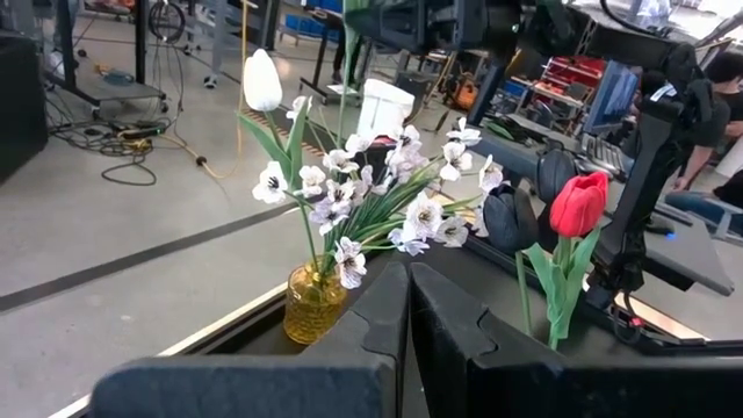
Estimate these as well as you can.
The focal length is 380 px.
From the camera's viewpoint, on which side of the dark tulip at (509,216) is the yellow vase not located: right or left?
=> right
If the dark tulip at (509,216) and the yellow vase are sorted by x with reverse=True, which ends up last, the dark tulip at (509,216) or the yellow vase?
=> the yellow vase
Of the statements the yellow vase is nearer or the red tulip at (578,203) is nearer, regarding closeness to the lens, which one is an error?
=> the yellow vase is nearer
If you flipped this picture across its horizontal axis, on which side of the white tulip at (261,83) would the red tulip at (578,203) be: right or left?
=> right
